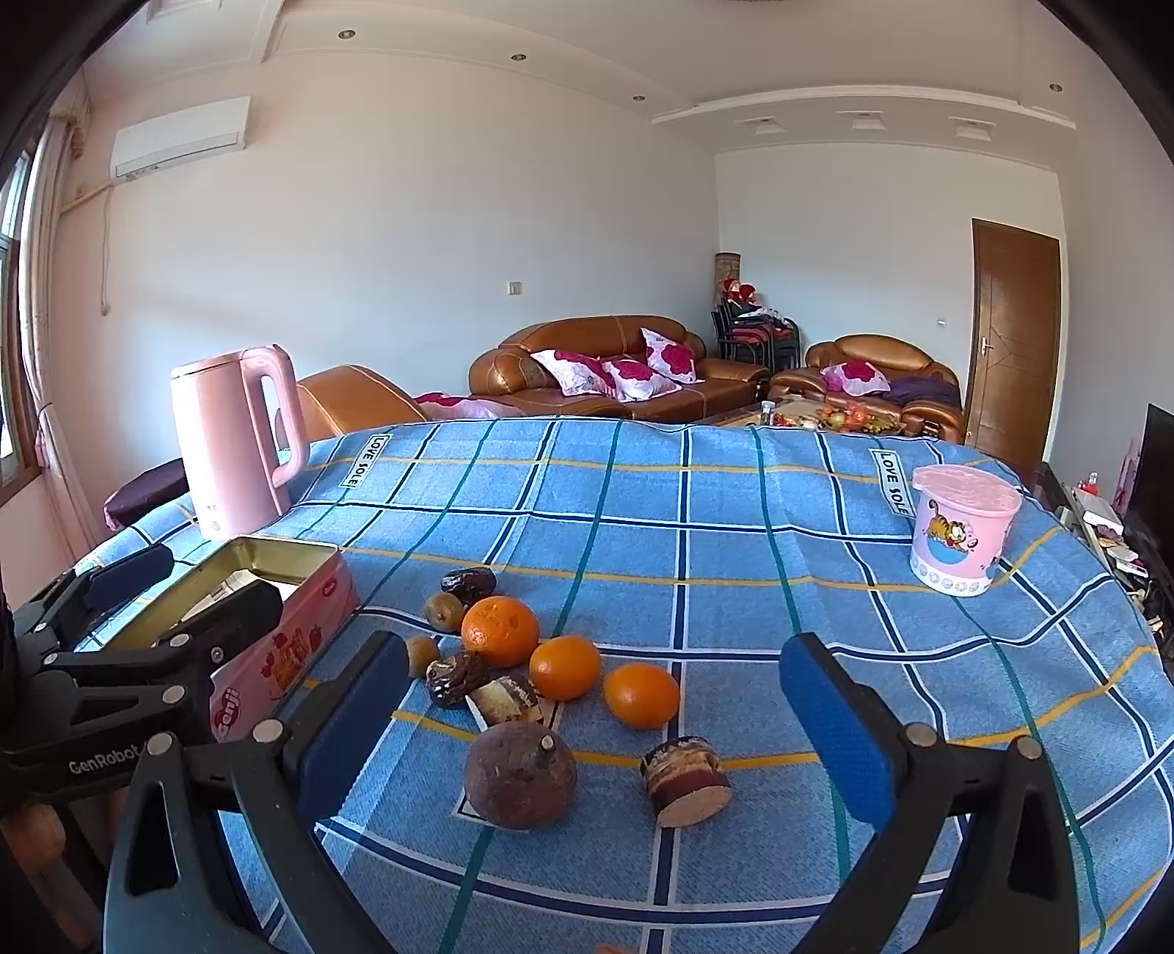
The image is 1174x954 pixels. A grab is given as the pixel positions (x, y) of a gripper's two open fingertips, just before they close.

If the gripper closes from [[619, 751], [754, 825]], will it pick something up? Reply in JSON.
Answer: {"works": true}

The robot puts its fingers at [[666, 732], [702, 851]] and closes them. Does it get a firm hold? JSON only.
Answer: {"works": true}

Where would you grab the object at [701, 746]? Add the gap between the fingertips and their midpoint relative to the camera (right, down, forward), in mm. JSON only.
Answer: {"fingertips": [[621, 806], [734, 770]], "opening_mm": 55, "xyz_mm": [39, 126, 168]}

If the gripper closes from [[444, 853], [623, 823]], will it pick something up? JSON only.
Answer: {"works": false, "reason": "slips"}

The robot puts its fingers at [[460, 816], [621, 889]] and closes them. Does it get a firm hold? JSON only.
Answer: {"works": false, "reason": "slips"}

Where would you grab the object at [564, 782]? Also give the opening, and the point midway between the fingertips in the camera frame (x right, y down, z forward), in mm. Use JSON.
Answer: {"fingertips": [[447, 807], [600, 768]], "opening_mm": 71, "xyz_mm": [-29, 124, 166]}

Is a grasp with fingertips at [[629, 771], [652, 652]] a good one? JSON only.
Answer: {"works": false, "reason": "blocked"}

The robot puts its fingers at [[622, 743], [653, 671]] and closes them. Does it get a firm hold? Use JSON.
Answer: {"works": true}

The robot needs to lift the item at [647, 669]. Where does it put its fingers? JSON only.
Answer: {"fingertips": [[563, 718], [716, 690]]}

